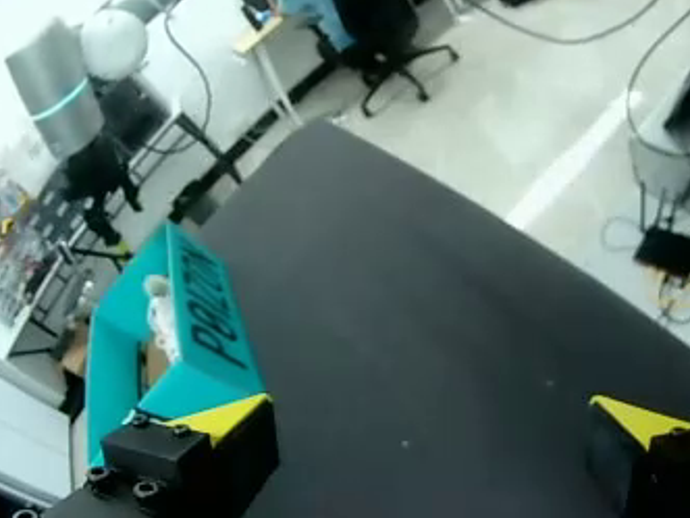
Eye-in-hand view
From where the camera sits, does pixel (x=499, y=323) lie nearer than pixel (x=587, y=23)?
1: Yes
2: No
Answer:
1
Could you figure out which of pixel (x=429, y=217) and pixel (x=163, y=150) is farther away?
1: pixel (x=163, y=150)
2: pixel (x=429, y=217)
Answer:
1
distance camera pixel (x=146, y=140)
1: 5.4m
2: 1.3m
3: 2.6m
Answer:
3
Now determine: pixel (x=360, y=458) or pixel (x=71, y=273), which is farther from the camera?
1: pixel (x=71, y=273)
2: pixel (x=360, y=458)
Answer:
1
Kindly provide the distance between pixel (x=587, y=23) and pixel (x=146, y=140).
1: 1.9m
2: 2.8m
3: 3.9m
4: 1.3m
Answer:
2
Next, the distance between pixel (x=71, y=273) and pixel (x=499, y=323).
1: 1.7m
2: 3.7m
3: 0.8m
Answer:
2
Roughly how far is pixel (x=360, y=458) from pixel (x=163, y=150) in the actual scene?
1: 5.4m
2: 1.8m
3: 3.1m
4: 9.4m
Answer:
3
